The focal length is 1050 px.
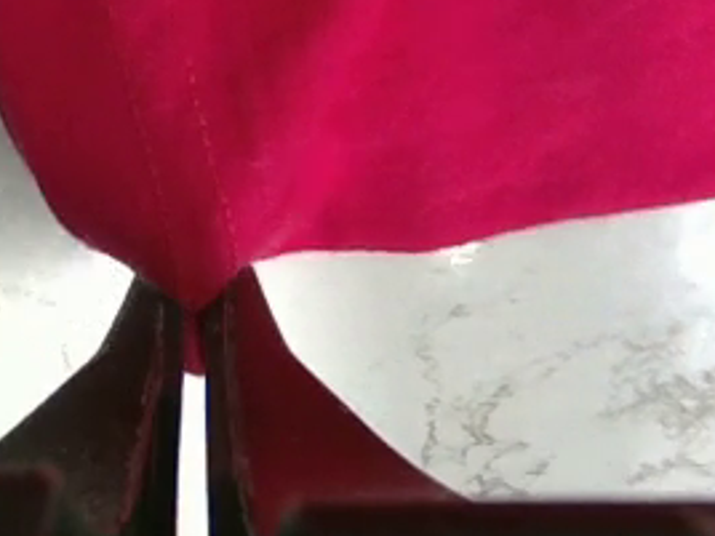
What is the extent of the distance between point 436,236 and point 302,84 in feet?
0.13

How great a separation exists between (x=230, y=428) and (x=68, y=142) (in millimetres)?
58

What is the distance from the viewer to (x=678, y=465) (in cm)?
24.8

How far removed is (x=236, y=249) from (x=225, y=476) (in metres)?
0.08

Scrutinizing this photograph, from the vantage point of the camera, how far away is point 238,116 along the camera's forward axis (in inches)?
5.33

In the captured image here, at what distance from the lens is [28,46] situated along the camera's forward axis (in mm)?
119

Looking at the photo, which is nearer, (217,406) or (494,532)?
(494,532)

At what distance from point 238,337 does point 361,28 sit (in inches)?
1.76

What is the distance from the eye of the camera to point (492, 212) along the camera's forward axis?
0.16 m

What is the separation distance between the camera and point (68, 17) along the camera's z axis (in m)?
0.12

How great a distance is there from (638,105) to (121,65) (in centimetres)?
7.4

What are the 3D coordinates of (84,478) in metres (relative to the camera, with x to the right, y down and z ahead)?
(-0.020, 0.015, 0.075)

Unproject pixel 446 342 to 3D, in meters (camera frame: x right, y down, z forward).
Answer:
(0.015, 0.013, 0.192)

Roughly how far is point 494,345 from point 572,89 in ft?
0.20

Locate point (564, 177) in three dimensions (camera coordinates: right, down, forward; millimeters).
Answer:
(30, -14, 161)

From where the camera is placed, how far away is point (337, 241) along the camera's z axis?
0.16 metres

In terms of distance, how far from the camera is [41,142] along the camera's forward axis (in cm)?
13.1

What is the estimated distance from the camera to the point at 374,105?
142 millimetres

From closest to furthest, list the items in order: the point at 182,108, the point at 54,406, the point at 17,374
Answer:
1. the point at 54,406
2. the point at 182,108
3. the point at 17,374

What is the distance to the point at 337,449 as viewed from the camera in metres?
0.09

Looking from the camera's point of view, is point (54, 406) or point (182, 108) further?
point (182, 108)

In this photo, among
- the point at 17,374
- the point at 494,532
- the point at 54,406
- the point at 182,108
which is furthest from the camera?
the point at 17,374
